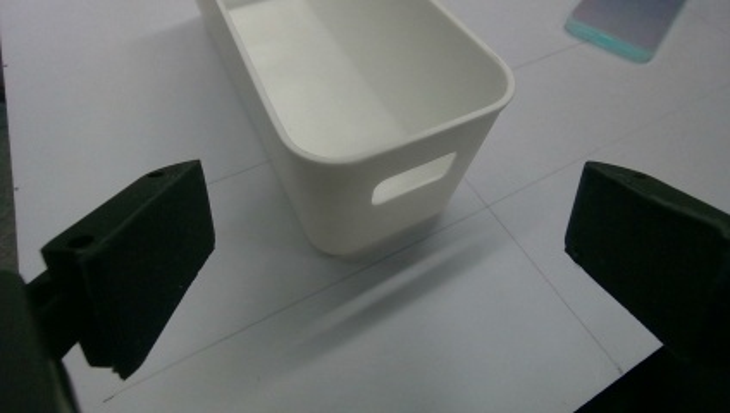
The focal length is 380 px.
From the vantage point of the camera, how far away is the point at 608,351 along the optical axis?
0.189 metres

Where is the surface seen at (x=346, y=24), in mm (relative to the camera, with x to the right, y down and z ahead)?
(-14, -137, 280)

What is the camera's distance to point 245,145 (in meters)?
0.247

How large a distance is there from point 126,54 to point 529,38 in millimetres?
328

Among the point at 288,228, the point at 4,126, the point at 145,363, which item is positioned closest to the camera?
the point at 145,363

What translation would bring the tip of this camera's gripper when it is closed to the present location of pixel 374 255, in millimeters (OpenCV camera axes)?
(0, 32, 103)

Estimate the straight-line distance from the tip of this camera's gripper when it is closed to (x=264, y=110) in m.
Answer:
0.065

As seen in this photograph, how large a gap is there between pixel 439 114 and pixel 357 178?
0.308ft

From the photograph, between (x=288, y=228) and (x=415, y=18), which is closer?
(x=415, y=18)

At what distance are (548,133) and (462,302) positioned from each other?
0.471 ft

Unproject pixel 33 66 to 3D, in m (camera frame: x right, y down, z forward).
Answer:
(-0.248, -0.105, 0.277)

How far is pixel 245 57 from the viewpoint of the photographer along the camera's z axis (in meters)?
0.147

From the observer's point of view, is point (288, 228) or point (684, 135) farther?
point (684, 135)

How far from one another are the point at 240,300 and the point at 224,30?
134mm

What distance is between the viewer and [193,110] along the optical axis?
261 mm

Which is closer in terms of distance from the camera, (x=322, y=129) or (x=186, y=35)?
(x=322, y=129)

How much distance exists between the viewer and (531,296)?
0.202 metres

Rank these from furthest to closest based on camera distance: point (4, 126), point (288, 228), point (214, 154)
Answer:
point (4, 126) > point (214, 154) > point (288, 228)

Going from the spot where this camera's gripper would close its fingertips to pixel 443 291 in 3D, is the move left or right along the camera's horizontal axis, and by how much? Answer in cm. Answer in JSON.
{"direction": "right", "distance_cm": 3.7}

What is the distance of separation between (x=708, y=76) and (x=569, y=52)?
11.0 centimetres

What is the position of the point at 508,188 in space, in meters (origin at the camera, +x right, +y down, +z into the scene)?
(0.091, -0.012, 0.238)

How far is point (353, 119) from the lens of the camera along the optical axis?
25.9cm

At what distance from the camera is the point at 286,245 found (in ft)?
0.694

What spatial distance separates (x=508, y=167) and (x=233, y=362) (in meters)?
0.199

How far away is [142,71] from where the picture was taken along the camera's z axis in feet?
0.917

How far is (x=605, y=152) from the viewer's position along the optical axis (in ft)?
0.839

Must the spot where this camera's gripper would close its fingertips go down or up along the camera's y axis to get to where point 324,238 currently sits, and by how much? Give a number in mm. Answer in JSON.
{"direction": "down", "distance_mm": 20}
